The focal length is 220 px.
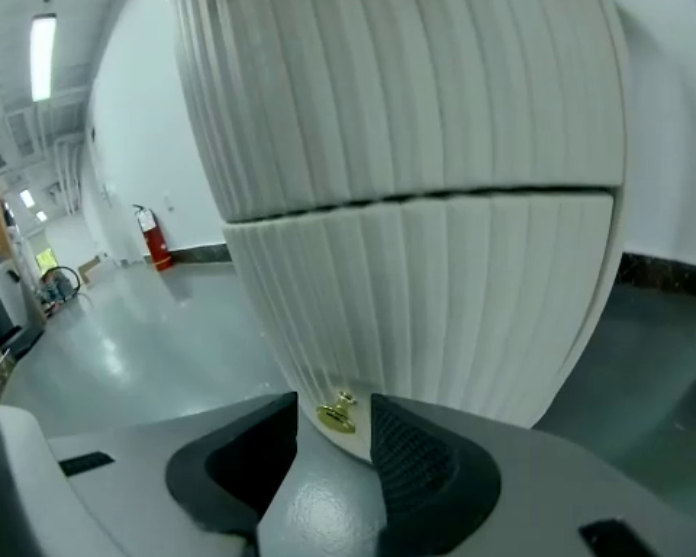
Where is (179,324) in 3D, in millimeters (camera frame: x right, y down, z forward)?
(-526, 137, 562)

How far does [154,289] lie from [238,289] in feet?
2.189

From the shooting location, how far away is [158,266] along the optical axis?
1.207 m

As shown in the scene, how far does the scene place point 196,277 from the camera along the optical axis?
2.897 ft

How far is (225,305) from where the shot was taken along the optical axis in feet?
1.994

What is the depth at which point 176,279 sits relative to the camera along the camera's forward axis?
0.941m

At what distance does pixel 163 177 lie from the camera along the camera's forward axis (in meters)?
0.933

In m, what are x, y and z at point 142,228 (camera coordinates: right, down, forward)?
(-1.317, -0.350, 1.072)

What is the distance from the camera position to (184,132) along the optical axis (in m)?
0.717

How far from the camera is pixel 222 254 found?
96.2cm

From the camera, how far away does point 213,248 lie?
0.980 meters

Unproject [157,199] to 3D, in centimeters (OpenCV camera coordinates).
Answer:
(-118.3, -52.1, 106.0)

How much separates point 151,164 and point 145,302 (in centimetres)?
83.8

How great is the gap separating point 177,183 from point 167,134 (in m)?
0.257

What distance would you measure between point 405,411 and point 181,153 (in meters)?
1.233

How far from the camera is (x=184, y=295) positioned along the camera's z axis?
74.6 cm
